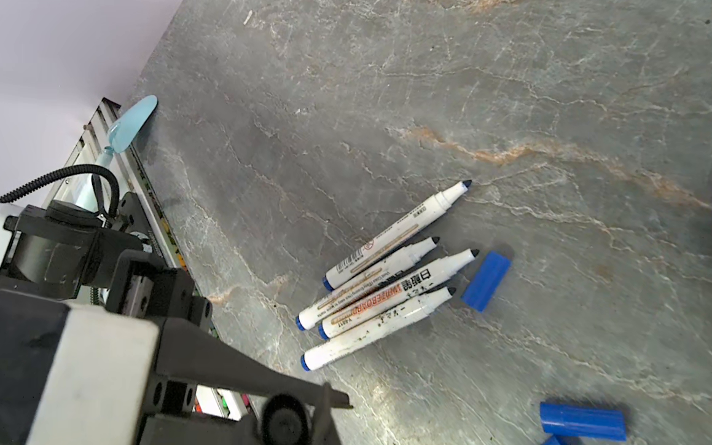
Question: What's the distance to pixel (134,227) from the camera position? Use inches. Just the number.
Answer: 18.7

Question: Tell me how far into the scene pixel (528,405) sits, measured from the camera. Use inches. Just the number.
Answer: 10.0

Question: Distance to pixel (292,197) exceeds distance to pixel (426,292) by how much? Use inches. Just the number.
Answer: 3.1

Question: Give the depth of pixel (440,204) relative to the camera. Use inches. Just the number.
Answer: 11.4

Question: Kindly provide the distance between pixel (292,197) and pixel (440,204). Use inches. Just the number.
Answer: 5.4

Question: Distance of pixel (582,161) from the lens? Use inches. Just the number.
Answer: 10.5

